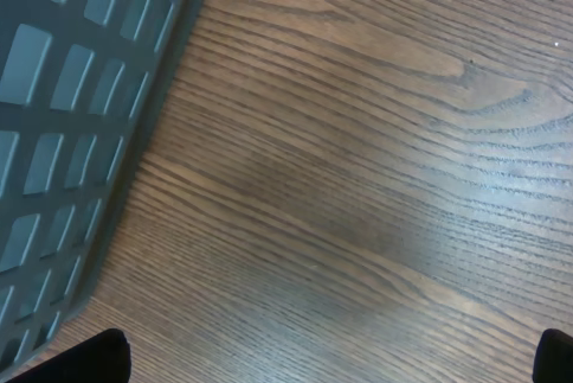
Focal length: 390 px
Input: how far ahead of the gripper tips is the grey plastic basket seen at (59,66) along its axis
Output: About 8.1 centimetres
Input: I'm the arm. In my wrist camera, how far is the grey plastic basket above or below where I'm pointing?
Output: Up 5.9 centimetres
Input: What lateral correction lines the TCP up with the grey plastic basket?
Output: Left 9.9 centimetres
